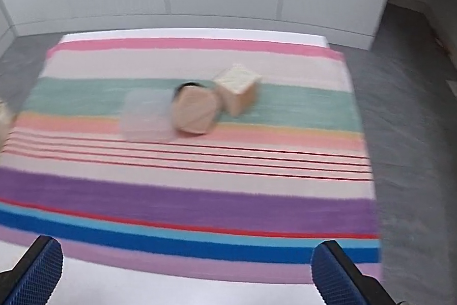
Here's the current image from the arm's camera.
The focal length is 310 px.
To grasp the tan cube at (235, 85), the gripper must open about 6.3 centimeters.
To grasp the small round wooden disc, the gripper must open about 6.5 centimeters.
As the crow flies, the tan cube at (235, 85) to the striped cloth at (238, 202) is 15.8 centimeters.
